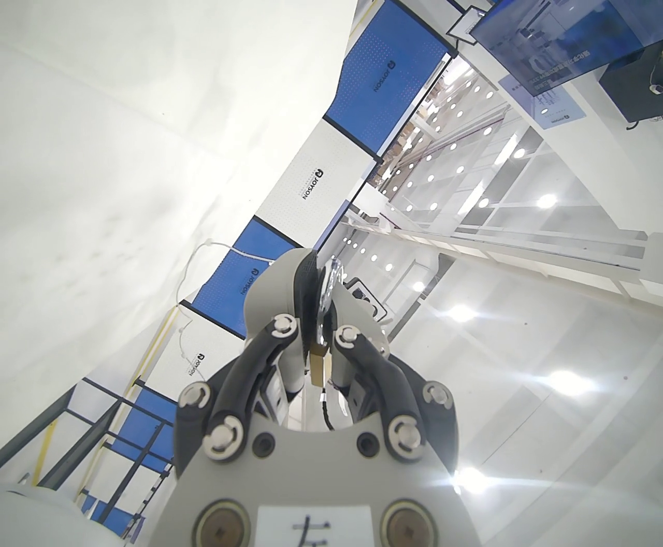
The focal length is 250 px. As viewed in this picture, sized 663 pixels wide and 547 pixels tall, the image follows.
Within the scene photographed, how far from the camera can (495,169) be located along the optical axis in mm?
5039

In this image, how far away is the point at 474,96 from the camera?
623.8cm

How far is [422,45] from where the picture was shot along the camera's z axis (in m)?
2.27

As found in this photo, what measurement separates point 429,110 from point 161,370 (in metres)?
8.71

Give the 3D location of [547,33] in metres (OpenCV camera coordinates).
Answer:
(1.431, -1.526, 1.350)

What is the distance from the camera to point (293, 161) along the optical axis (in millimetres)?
2567

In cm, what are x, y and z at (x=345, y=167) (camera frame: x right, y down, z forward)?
(24.5, -112.2, 259.4)

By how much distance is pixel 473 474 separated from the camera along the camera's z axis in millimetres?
3882

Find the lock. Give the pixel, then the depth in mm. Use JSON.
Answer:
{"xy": [319, 364], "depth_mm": 124}

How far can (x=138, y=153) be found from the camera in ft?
0.47

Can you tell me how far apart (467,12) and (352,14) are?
238.2cm

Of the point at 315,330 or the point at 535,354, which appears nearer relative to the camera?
the point at 315,330

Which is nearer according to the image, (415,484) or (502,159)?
(415,484)

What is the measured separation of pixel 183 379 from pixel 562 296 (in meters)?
5.90

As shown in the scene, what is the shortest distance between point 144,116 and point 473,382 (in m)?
5.39

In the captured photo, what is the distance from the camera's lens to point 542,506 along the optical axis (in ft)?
9.91

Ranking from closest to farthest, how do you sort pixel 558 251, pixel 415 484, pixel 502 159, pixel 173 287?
pixel 415 484 → pixel 173 287 → pixel 558 251 → pixel 502 159

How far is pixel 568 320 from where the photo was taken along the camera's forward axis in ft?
11.72
